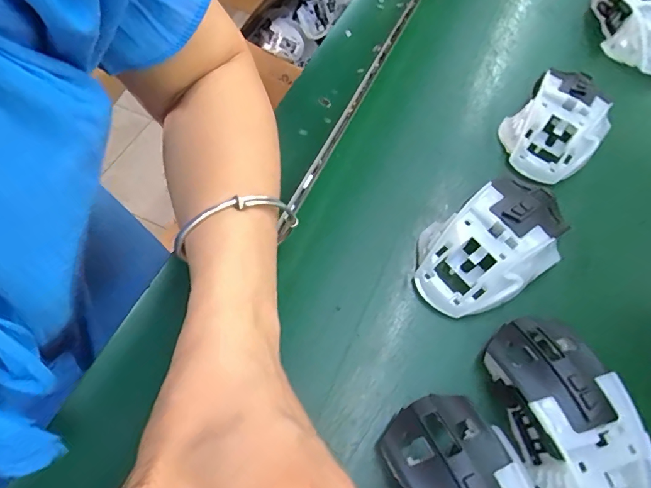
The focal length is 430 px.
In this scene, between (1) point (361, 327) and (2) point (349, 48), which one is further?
(2) point (349, 48)

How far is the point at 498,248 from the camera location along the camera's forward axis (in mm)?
256

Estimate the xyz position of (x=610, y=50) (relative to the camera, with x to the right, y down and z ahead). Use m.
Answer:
(0.258, -0.175, 0.391)

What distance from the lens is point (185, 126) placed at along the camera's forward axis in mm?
262

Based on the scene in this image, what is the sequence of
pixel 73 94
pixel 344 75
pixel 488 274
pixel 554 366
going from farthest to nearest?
pixel 344 75
pixel 488 274
pixel 554 366
pixel 73 94

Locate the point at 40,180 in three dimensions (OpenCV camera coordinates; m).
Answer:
(-0.117, -0.026, 0.177)

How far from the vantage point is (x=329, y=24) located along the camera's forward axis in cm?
83.8

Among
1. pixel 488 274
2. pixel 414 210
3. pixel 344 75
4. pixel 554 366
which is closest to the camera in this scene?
pixel 554 366

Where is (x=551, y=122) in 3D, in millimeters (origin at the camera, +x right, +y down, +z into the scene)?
(168, -90, 320)

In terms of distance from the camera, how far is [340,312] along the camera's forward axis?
266 mm

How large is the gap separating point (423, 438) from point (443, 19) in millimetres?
713

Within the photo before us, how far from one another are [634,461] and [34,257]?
296mm

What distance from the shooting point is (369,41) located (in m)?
0.38

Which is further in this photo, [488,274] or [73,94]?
[488,274]

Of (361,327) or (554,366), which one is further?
(361,327)

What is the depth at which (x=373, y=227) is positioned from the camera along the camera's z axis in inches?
11.87

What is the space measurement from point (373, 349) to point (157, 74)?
22.0 cm

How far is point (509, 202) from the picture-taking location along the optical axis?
0.867ft

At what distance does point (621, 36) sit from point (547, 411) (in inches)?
13.51

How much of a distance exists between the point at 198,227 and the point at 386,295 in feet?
0.41

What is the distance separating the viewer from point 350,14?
15.80 inches

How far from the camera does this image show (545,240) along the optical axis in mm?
260

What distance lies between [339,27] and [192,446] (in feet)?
1.23
